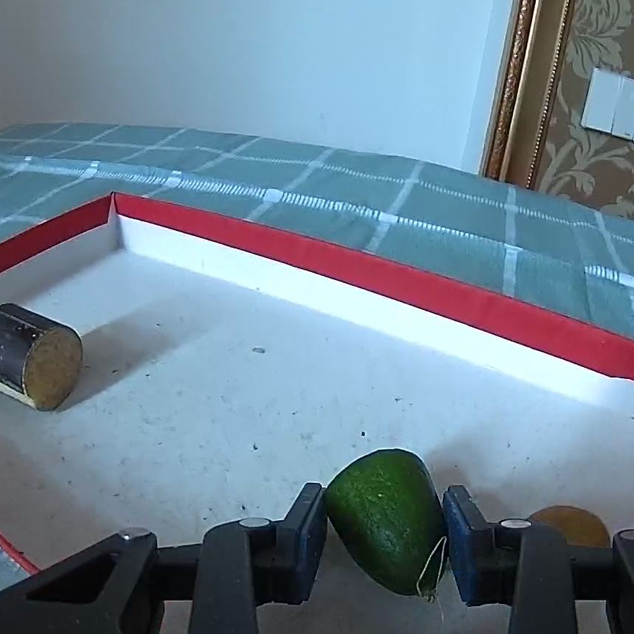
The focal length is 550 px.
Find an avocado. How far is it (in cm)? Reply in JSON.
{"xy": [382, 505], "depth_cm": 12.7}
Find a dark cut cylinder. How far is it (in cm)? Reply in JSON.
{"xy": [28, 356], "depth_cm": 16.1}
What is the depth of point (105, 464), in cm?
16.8
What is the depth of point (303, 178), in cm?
43.1
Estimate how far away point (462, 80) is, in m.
0.71
